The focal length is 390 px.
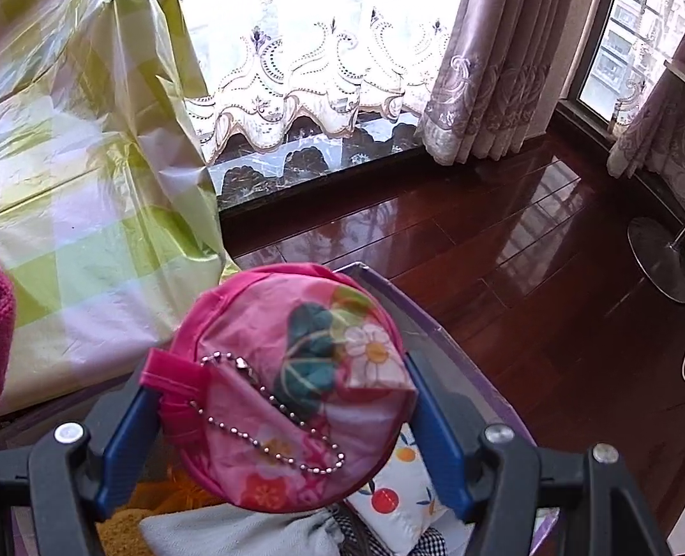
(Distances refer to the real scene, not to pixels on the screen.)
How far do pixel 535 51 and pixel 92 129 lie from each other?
1.129 meters

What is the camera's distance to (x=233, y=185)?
101.5 centimetres

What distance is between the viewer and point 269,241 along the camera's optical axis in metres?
1.043

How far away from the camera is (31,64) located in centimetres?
33.7

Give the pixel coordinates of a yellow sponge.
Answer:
(140, 553)

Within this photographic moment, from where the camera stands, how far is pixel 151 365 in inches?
3.63

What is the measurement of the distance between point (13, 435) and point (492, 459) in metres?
0.267

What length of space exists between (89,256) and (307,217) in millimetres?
899

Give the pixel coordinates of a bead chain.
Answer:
(290,413)

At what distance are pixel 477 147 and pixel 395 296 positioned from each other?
3.530ft

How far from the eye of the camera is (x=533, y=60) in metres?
0.938

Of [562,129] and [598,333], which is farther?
[562,129]

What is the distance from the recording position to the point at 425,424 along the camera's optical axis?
9.3 cm

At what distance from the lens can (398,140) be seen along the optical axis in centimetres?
122.9

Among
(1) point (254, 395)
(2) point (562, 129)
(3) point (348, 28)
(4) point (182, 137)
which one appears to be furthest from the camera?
(2) point (562, 129)

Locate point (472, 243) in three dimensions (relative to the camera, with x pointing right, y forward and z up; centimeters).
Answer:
(38.9, 112.0, 9.8)

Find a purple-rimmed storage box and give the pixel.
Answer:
(466, 361)

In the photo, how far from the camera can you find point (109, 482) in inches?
2.40

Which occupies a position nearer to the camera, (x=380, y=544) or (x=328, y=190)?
(x=380, y=544)

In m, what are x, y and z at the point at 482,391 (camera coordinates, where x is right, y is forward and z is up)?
(0.095, 0.245, -0.076)
